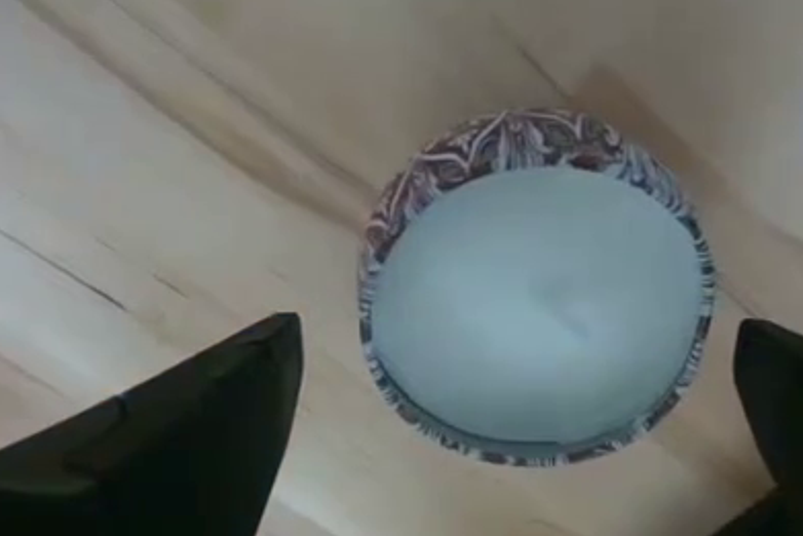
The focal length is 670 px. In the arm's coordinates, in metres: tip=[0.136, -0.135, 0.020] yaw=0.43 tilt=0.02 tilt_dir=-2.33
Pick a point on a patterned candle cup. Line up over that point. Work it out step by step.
Patterned candle cup: pixel (537, 265)
Spot straight below the gripper: (510, 260)
Error right in the picture ≈ 0.002 m
Error up in the picture ≈ 0.013 m
Picture right, in the arm's axes = (cos(yaw), sin(yaw)) = (cos(0.43), sin(0.43)) = (0.909, 0.417)
Picture up, in the arm's axes = (-sin(yaw), cos(yaw)) = (-0.417, 0.909)
Move = error right * picture right + error up * picture up = 0.002 * (0.909, 0.417) + 0.013 * (-0.417, 0.909) = (-0.004, 0.013) m
Target = tip + move = (0.136, -0.135) + (-0.004, 0.013) = (0.132, -0.122) m
Distance to move = sqrt((-0.004)^2 + 0.013^2) = 0.014 m
Already lined up (within 0.02 m)? 0.014 < 0.02, so yes
